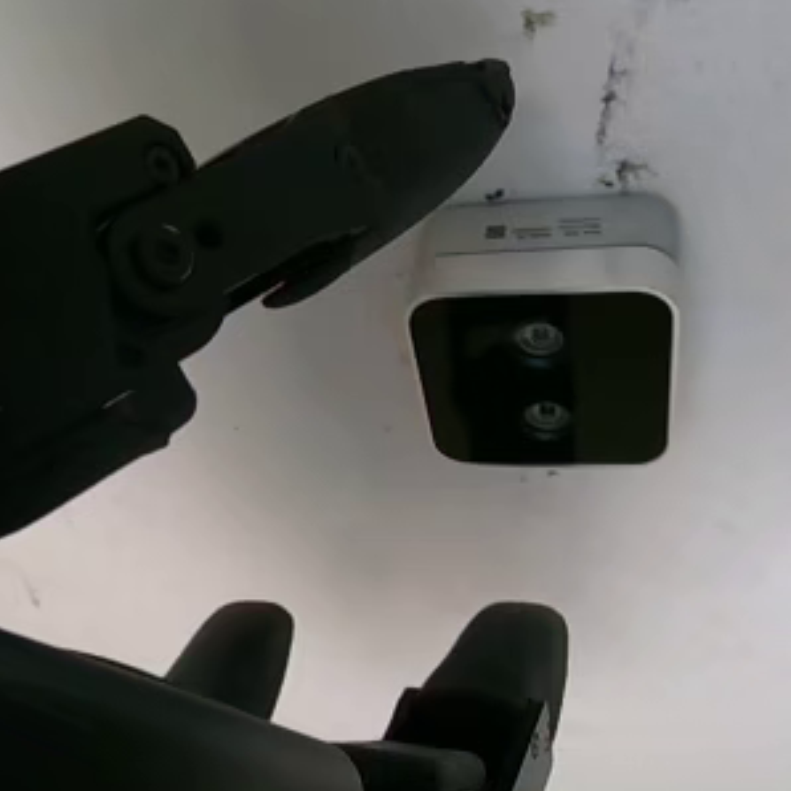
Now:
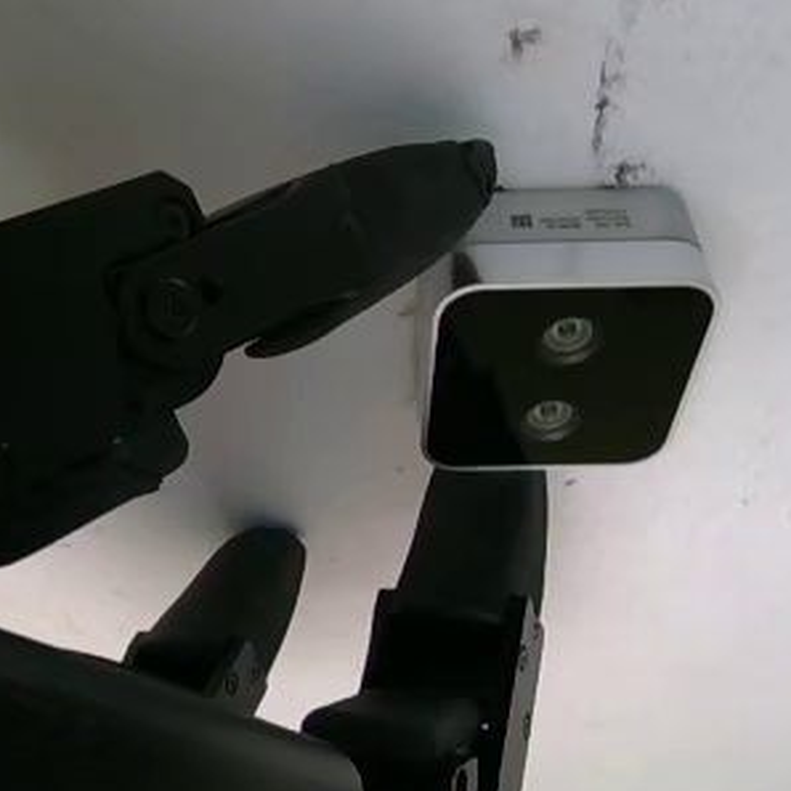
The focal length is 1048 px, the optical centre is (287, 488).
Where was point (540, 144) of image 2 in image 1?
[546, 128]
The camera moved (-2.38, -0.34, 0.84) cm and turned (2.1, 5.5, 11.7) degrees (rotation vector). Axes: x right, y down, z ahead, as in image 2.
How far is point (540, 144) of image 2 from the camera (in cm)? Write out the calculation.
Same point in image 1: (546, 128)
Lens distortion: small
Corrected for the turn = (546, 128) rotated by (-2.1, -5.5, -11.7) degrees = (368, 142)
Shift in x = 368 − 540 = -172 px
Pixels from centre = 368 − 287 = 81 px
Depth = (focal length × move right − pixels from centre × move ahead) ÷ shift = (1048 × (-2.38) − 81 × 0.84) ÷ (-172) = (-2494.24 − 68.04) ÷ (-172) = -2562.28 ÷ (-172) = 14.9 cm
